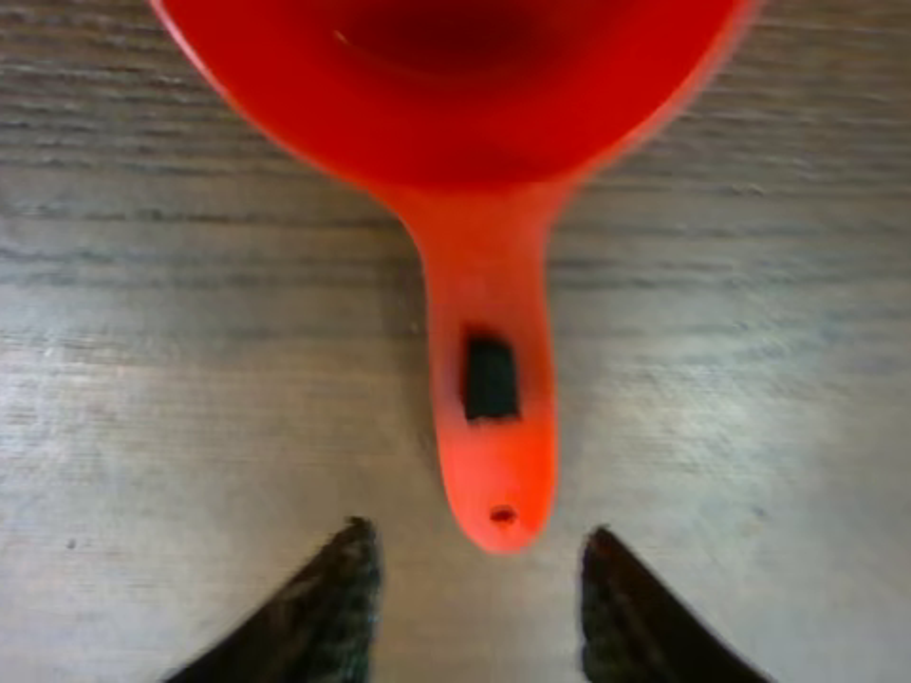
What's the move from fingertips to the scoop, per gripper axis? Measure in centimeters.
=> Left: 0.9 cm / up: 6.5 cm / forward: 0.9 cm.
